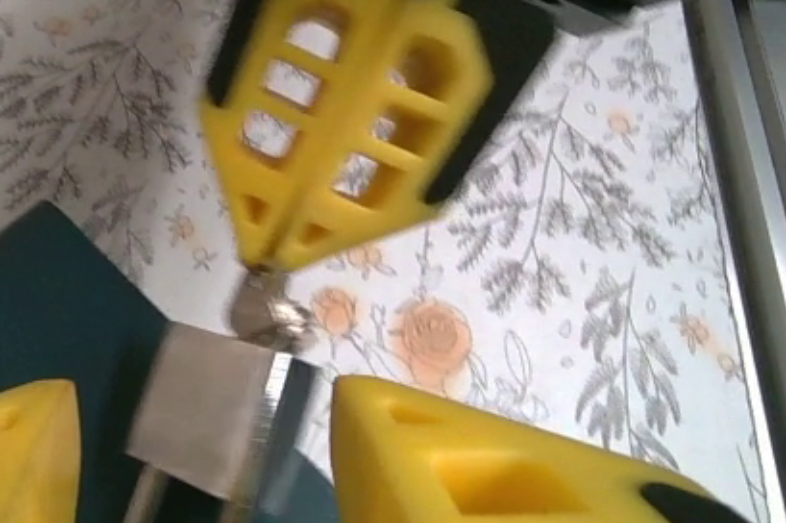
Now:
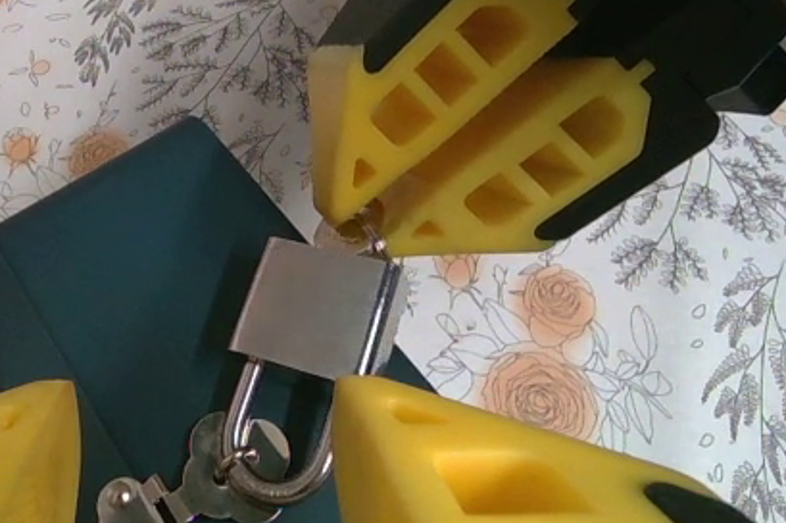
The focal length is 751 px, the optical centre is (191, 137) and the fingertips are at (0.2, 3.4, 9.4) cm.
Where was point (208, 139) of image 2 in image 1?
[67, 228]
